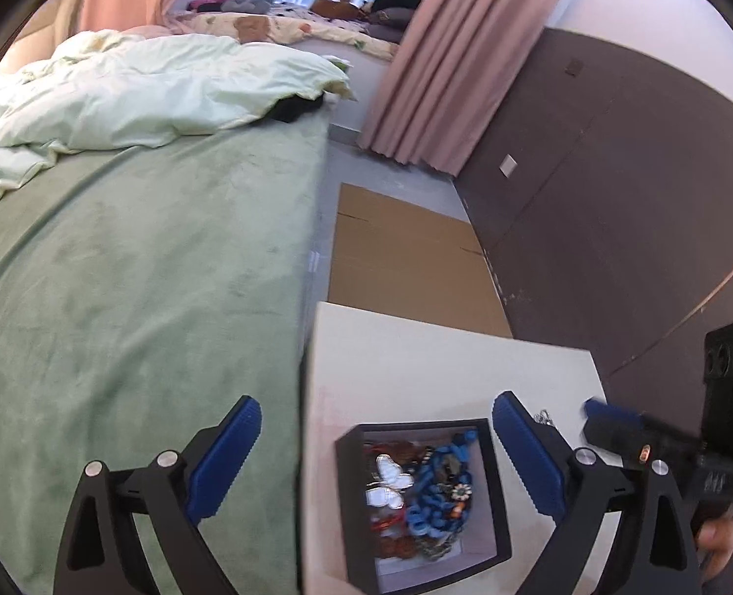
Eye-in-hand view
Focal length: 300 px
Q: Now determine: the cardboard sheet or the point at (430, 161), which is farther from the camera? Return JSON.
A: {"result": "point at (430, 161)"}
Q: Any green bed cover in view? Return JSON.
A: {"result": true}
